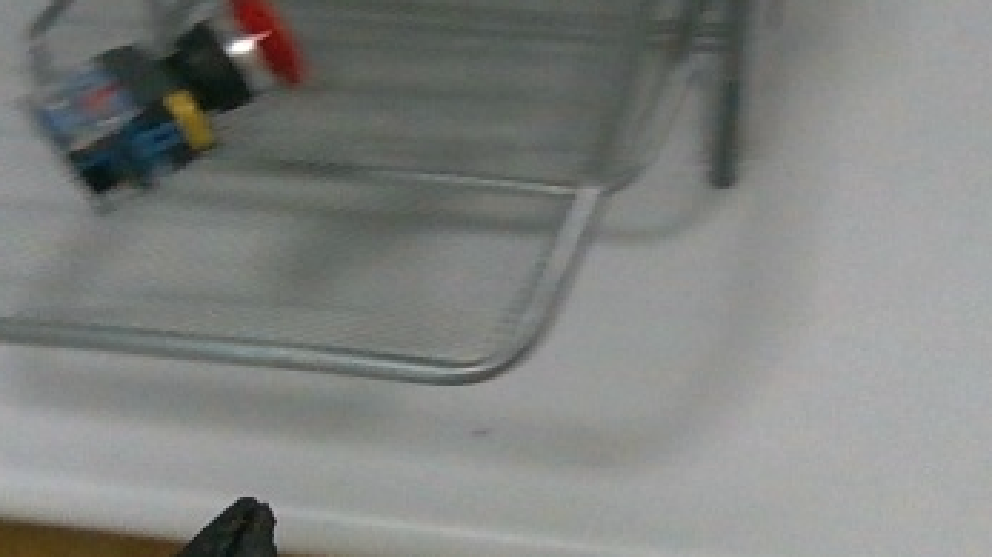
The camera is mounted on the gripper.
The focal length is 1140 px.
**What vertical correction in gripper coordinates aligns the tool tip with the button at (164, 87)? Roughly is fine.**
You'd move 7 cm down.

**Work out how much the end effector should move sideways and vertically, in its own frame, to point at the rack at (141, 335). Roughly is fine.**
Move 13 cm left and 10 cm down.

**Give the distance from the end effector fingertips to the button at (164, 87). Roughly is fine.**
I estimate 31 cm.

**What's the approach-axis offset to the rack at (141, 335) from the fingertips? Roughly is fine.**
18 cm more.

